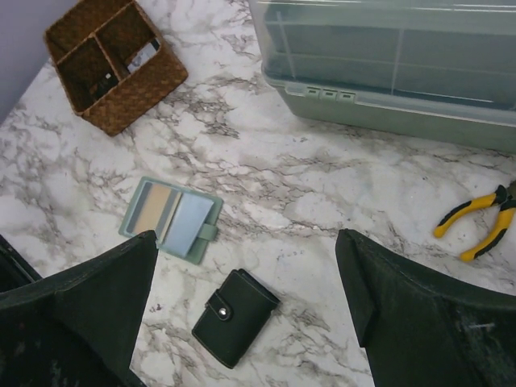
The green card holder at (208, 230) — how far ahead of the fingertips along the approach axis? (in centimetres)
17.9 cm.
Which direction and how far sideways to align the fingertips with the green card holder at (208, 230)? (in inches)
Left by 2.7 in.
